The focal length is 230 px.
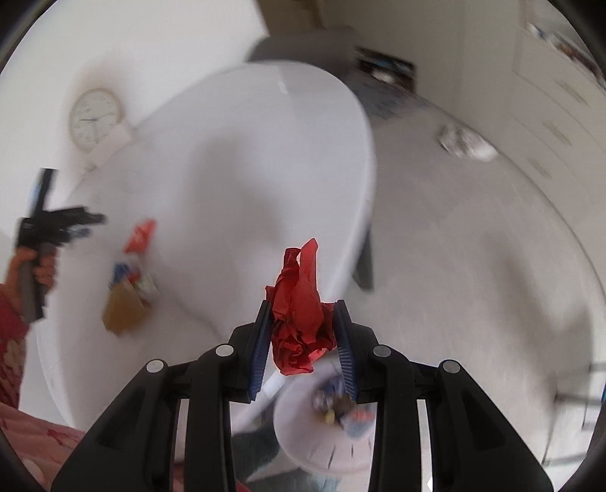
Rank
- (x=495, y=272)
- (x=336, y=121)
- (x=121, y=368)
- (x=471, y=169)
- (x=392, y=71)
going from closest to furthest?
1. (x=121, y=368)
2. (x=336, y=121)
3. (x=495, y=272)
4. (x=471, y=169)
5. (x=392, y=71)

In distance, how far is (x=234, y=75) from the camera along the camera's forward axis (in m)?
0.588

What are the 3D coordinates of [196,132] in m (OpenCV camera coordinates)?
(-0.236, -0.261, 0.435)

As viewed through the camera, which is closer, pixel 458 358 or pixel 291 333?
pixel 291 333

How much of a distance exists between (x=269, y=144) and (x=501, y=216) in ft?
4.081

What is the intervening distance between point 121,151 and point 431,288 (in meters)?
1.300

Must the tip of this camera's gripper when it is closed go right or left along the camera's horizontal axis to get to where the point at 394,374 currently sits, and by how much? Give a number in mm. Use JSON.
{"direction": "right", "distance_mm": 28}

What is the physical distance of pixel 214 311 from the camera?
0.769 ft

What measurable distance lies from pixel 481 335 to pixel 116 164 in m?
1.493

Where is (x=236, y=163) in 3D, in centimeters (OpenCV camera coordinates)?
(-10.1, -13.4, 33.7)

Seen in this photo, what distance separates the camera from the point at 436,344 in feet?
2.485

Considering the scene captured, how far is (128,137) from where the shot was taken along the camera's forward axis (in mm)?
602

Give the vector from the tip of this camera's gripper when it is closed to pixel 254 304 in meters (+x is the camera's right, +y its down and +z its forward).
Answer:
(-0.049, 0.019, 0.099)

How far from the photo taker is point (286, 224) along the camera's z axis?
0.261 m

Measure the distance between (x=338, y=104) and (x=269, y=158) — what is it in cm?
17.2

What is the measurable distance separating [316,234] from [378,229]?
0.860m

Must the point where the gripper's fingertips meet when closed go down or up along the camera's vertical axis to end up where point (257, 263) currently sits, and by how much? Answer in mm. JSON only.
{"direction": "up", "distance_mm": 22}

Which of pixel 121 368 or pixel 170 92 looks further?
pixel 170 92

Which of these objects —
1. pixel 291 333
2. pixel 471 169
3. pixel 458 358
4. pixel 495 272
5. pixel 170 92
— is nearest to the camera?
pixel 291 333

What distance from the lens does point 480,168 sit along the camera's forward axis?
1044 mm

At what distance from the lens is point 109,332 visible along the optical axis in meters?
0.256

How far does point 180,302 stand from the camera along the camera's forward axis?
9.82 inches

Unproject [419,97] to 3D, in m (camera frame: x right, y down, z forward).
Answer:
(0.965, -1.249, 1.429)

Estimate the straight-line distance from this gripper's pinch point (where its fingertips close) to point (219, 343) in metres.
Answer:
0.137

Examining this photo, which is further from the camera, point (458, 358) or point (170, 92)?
point (458, 358)

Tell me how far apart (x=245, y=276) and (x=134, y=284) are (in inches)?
6.10

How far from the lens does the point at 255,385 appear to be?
0.068m
